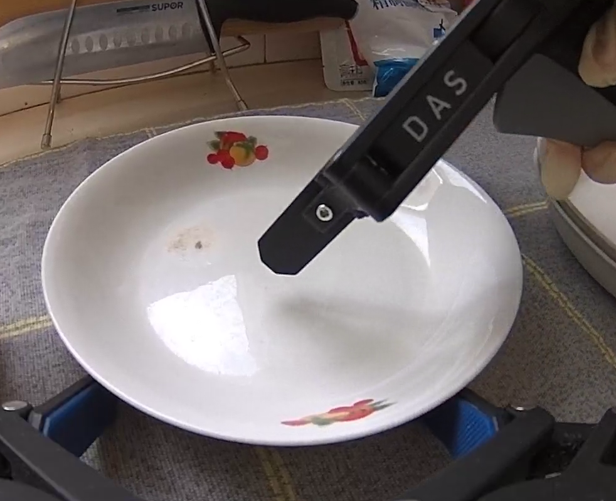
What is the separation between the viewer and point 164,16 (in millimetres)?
282

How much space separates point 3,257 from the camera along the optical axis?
191 mm

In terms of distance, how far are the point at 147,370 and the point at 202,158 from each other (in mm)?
118

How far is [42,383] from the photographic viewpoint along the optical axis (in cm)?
14.2

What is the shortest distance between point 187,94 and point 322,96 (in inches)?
4.21

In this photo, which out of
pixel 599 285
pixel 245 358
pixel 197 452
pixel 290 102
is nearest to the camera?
pixel 197 452

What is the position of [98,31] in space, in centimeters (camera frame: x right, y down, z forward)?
(-13.7, -14.9, 26.6)

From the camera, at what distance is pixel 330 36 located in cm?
37.2

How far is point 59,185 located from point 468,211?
216 mm

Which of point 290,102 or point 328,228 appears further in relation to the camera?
point 290,102

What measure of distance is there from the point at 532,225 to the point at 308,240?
0.153 m

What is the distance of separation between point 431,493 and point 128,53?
315mm

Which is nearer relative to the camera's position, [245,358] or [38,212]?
[245,358]

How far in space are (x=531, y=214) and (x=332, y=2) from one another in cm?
21.7

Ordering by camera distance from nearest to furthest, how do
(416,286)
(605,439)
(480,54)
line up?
(605,439)
(480,54)
(416,286)

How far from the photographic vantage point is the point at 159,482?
0.399 ft

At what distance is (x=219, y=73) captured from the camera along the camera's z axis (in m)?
0.391

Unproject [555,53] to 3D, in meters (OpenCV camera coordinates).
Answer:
(0.086, -0.068, 0.135)

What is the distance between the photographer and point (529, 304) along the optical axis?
19.0 centimetres

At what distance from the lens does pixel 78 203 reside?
0.556 ft

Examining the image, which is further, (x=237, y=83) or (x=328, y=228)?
(x=237, y=83)

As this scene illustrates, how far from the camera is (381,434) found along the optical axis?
13.9cm

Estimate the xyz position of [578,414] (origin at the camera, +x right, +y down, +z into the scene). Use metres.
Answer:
(0.103, 0.059, 0.146)
